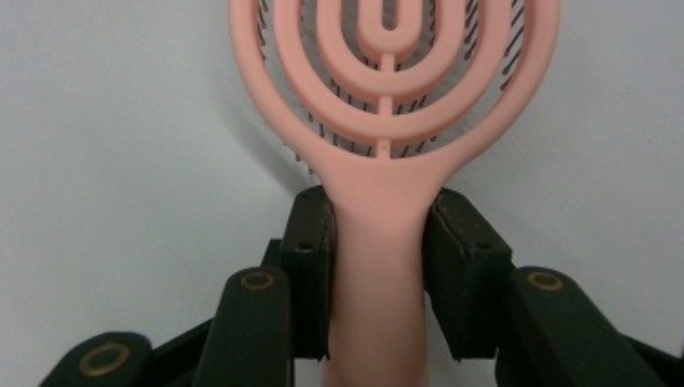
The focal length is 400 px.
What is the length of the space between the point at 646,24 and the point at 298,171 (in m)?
0.126

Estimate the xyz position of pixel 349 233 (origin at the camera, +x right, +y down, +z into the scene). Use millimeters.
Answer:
(1, 8, 80)

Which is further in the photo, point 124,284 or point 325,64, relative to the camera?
point 124,284

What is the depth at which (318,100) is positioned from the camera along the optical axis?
0.250 ft

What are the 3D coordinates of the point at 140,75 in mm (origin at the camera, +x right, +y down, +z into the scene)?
(-59, -35, 115)

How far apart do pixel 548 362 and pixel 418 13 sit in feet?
0.212

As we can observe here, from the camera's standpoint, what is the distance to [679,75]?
128 mm

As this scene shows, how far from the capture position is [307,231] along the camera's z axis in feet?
0.236

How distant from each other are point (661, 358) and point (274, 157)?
0.309ft

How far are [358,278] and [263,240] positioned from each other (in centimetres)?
3.9

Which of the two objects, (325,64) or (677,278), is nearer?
(325,64)

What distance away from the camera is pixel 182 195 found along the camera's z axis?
11.0cm

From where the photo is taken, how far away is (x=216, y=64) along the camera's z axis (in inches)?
4.64

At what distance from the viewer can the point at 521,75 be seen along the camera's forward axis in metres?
0.075

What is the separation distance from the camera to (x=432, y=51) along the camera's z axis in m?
0.076

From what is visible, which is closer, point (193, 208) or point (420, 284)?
point (420, 284)

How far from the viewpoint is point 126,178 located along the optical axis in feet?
0.360

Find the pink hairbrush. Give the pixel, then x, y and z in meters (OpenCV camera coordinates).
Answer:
(385,84), at (0.008, -0.021, 0.075)
